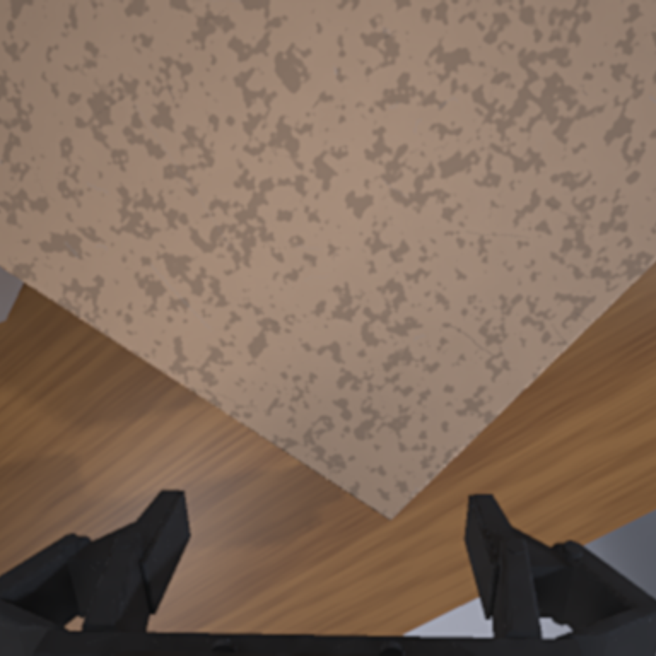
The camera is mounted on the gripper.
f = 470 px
approach-axis distance from the jaw tips to point (140, 414):
4.0 cm.
planar gripper move to the box at (349, 190):
Right: 0.9 cm, up: 10.2 cm.
point (140, 414) alignment move from the tool axis:
Left: 7.5 cm, up: 1.3 cm.
